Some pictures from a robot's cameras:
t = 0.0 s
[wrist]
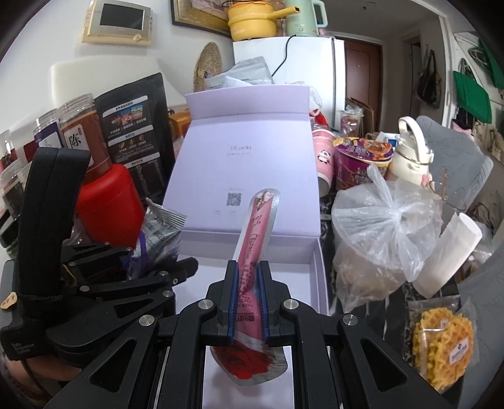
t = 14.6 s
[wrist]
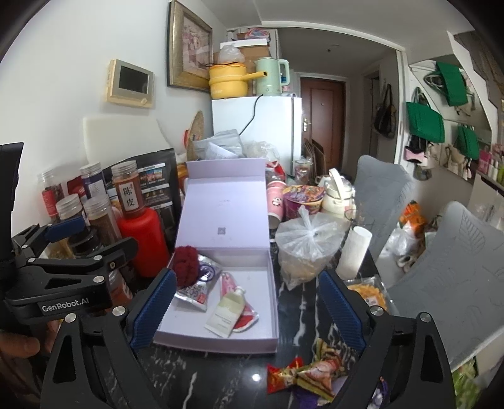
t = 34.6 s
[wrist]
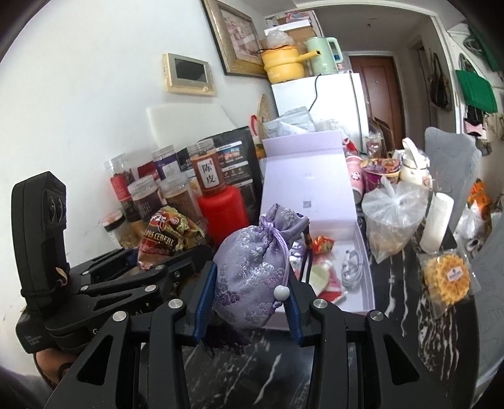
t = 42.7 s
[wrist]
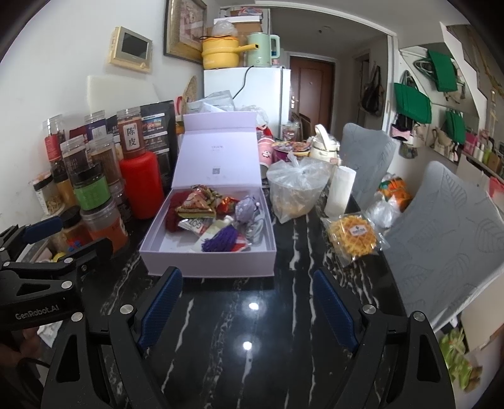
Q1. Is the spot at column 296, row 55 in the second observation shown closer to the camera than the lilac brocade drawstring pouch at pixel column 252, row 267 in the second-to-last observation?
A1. no

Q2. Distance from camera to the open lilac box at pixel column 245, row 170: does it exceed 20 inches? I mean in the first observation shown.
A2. no

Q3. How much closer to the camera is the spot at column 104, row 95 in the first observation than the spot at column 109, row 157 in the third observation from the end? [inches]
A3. 9.7 inches

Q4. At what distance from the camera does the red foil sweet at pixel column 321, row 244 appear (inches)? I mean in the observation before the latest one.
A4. 14.4 inches

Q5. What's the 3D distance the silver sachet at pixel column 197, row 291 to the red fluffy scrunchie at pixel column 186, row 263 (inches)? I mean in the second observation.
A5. 2.4 inches

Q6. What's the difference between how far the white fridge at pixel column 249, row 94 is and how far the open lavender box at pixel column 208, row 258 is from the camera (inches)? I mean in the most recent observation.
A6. 26.4 inches

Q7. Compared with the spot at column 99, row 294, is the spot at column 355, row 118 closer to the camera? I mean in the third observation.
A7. no

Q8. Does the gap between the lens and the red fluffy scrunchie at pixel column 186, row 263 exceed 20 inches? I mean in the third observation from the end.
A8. no

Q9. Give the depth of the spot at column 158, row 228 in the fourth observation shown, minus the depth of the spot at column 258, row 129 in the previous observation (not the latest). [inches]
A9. -12.3 inches

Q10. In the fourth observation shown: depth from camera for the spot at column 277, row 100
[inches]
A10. 38.1 inches

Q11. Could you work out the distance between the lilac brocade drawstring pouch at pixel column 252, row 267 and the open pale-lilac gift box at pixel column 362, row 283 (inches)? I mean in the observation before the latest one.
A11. 11.2 inches

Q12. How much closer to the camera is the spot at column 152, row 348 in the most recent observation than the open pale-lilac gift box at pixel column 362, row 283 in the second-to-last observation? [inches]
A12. 3.2 inches

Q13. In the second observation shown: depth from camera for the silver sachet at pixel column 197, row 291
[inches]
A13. 13.9 inches

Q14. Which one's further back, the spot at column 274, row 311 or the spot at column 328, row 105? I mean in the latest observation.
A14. the spot at column 328, row 105

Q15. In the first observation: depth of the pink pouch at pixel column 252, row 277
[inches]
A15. 4.5 inches

